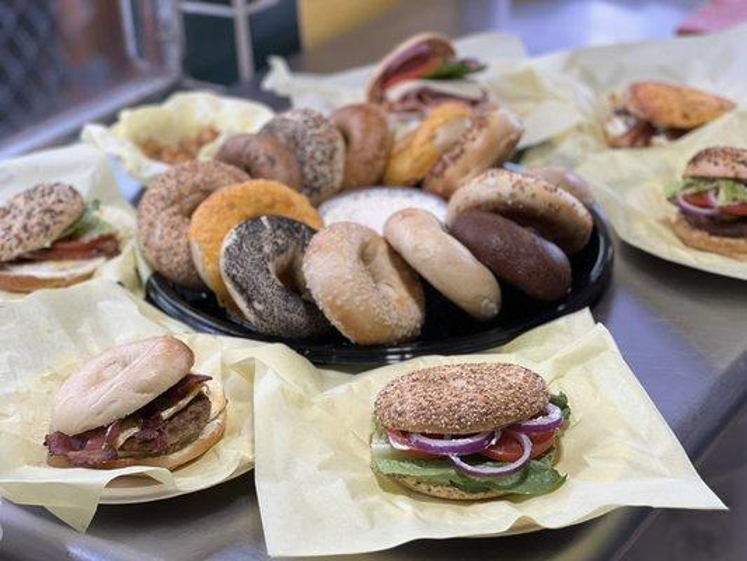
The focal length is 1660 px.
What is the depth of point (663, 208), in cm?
146.9
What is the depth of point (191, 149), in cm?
163.1
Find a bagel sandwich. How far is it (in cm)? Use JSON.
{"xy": [468, 432], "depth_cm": 106.8}
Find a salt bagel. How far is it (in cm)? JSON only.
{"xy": [526, 206], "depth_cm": 130.6}
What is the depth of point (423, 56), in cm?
170.9
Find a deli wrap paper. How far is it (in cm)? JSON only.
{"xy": [388, 516], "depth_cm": 105.3}
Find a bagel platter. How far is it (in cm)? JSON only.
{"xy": [373, 234], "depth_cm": 129.0}
